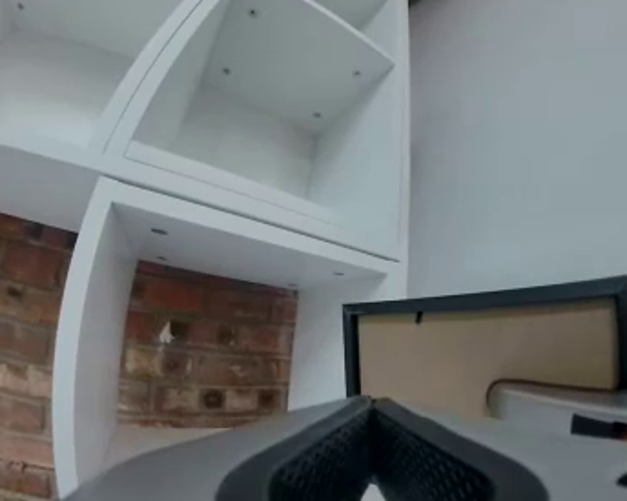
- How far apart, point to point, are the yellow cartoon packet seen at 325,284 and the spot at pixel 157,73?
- not in frame
- Where in the image do you see a white shelf, and how far from the camera (in centimeters)?
- 257,104, 51.1 cm
